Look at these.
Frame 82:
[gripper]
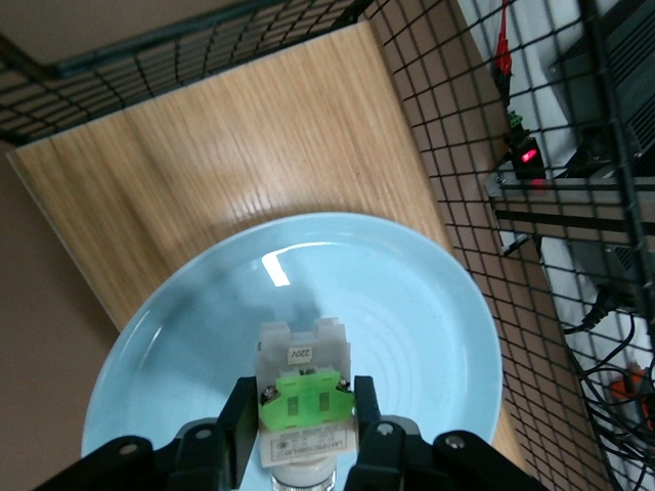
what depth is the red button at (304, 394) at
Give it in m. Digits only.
0.148
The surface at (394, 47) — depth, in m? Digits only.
0.341
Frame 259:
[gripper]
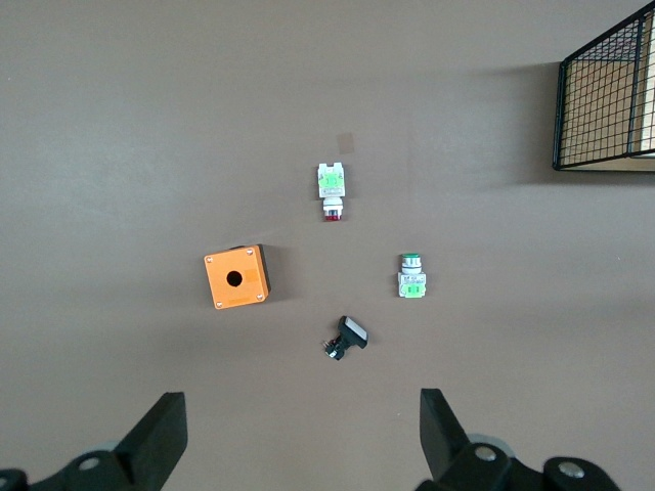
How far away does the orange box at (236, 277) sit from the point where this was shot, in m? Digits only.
0.555
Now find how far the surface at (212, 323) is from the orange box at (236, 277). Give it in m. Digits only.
0.112
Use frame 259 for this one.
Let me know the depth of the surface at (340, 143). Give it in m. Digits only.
0.588
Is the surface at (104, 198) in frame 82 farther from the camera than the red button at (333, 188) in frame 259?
no
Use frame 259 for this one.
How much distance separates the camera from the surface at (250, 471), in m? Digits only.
0.644
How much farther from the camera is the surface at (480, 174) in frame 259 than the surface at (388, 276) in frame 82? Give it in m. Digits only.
0.406
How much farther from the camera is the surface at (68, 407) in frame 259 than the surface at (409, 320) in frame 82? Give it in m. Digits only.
0.436
